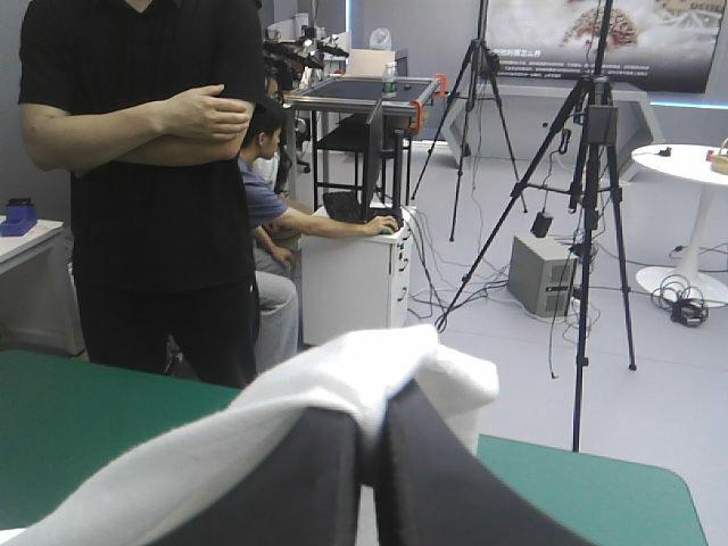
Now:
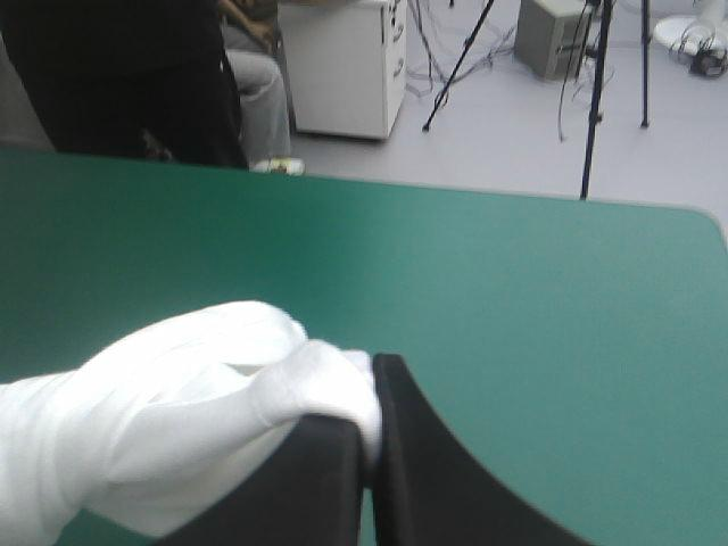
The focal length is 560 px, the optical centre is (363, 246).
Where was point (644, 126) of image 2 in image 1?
[632, 369]
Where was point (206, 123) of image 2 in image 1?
[229, 338]
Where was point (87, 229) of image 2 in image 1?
[114, 437]
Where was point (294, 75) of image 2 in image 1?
[307, 293]
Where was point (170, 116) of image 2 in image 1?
[198, 331]
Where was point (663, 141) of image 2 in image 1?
[651, 384]
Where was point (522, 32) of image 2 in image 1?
[514, 270]
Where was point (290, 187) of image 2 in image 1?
hidden
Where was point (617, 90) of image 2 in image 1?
[603, 330]
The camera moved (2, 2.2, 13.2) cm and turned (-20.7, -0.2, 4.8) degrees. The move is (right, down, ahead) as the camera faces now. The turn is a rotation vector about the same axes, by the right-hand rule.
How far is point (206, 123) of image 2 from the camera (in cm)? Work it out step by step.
Match in image 1: (229, 338)
Lens distortion: small
With the camera's turn undone = (229, 338) rotated by (20.7, 0.2, -4.8) degrees = (230, 145)
Shift in x = 230 - 206 = 24 px
Pixels from centre = 230 - 363 = -133 px
Depth = (focal length * move right - pixels from centre * move ahead) / shift = (560 * 2 - (-133) * 13.2) / 24 = (1120 - (-1755.6)) / 24 = 2875.6 / 24 = 119.8 cm
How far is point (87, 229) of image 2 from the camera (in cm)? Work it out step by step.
Match in image 1: (114, 437)
Lens distortion: small
With the camera's turn undone = (114, 437) rotated by (20.7, 0.2, -4.8) degrees = (139, 246)
Shift in x = 139 - 87 = 52 px
Pixels from centre = 139 - 363 = -224 px
Depth = (focal length * move right - pixels from centre * move ahead) / shift = (560 * 2 - (-224) * 13.2) / 52 = (1120 - (-2956.8)) / 52 = 4076.8 / 52 = 78.4 cm
